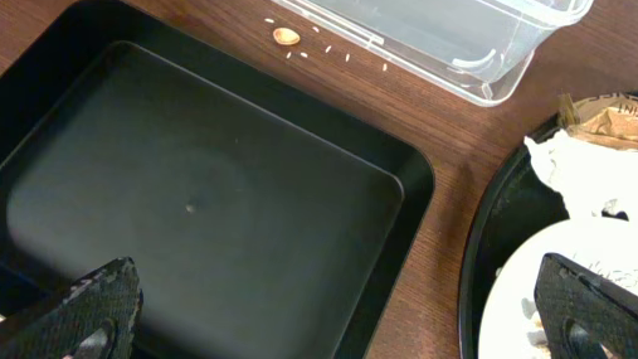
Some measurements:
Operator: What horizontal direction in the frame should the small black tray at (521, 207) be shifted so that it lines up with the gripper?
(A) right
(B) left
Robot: B
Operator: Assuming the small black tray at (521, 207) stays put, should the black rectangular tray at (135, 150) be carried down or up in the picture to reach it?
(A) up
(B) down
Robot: B
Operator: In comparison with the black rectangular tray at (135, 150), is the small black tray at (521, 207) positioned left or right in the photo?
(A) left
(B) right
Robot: B
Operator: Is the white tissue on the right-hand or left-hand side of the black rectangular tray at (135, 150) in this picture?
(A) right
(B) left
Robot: A
